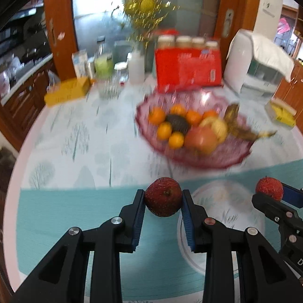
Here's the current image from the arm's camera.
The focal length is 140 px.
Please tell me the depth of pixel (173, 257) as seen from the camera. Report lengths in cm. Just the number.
19.7

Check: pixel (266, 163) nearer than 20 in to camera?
yes

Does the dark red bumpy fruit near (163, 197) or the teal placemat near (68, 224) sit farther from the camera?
teal placemat

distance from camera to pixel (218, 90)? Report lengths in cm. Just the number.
51.0

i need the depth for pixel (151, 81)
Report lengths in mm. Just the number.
526

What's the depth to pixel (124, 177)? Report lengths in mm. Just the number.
289

